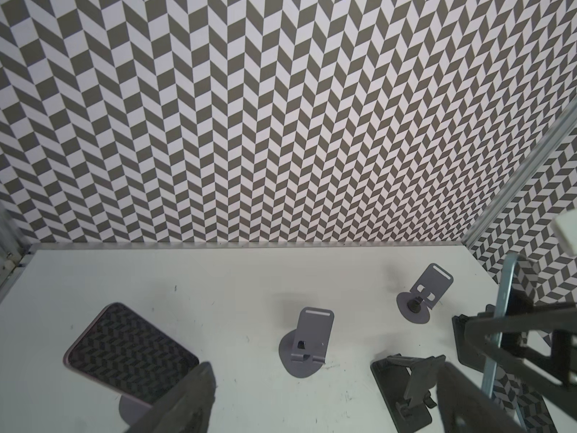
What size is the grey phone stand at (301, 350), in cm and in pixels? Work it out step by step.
Actual size ≈ 12.8 cm
Edges: (296, 377), (311, 307)
Size in pixels = √((311 − 296)² + (377 − 307)²) = 72 px
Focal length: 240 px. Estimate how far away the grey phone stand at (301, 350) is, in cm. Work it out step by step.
Distance = focal length × actual size / size in pixels = 240 × 12.8 / 72 = 42.7 cm
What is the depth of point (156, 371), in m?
0.30
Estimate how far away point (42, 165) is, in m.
0.41
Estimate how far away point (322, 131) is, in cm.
49.6
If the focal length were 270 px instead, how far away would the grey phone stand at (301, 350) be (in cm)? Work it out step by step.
Distance = focal length × actual size / size in pixels = 270 × 12.8 / 72 = 48.0 cm
